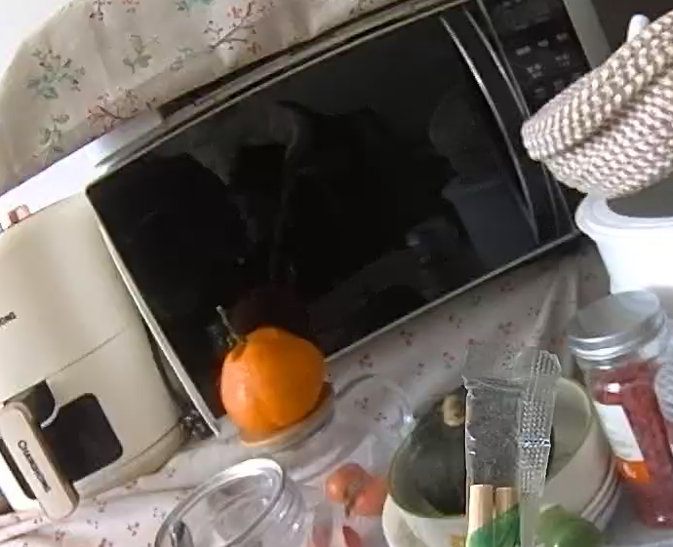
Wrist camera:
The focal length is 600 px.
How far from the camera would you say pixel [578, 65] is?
That's 61.9 cm.

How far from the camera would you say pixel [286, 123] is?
That's 60.7 cm.

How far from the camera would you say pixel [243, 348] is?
That's 52.0 cm.

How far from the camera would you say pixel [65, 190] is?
That's 80.4 cm.

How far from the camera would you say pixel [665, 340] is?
That's 37.4 cm.

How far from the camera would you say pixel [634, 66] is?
That's 39.9 cm.

